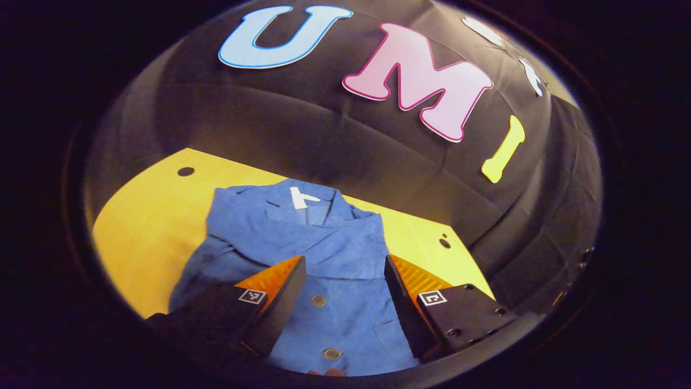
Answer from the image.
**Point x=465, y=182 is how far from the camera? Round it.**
42 centimeters

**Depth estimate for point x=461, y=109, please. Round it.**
30 centimeters

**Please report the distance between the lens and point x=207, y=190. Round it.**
33 centimeters

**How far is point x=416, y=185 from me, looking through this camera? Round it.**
50 centimeters

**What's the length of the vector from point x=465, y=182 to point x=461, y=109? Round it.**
24 centimeters

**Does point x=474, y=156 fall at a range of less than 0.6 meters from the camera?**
Yes

